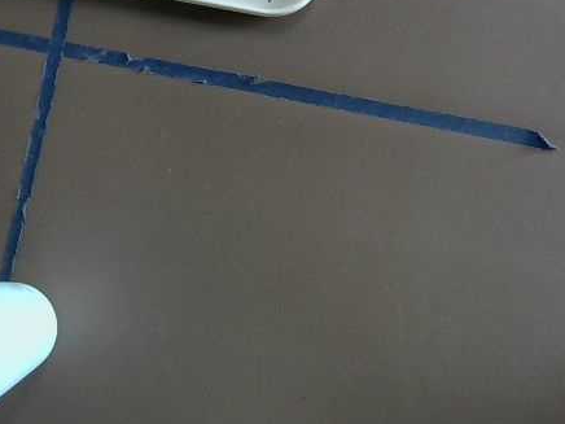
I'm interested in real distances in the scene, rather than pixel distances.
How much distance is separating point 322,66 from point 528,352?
215mm

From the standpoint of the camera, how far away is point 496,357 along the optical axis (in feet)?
1.176

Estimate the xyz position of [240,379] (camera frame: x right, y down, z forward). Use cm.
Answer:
(-2.6, 10.4, 38.0)

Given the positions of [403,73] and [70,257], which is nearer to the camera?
[403,73]

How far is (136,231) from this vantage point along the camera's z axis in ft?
1.273

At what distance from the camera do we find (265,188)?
1.235 feet

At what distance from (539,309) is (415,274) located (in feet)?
0.254

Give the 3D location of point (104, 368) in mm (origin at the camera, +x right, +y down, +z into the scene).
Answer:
(-112, 99, 392)

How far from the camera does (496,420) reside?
0.359 meters

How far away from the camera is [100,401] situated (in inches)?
15.45

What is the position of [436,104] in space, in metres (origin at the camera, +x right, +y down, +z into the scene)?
(0.095, -0.066, 0.361)

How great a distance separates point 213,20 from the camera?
14.94 inches

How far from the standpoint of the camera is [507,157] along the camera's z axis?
35.6 centimetres

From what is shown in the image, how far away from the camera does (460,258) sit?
36.1cm

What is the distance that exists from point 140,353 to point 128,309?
29 millimetres

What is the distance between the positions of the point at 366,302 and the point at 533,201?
119 mm

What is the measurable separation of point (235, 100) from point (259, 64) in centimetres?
2.8

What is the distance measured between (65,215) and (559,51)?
325mm

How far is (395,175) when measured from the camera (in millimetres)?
365

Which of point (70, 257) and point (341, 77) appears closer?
point (341, 77)
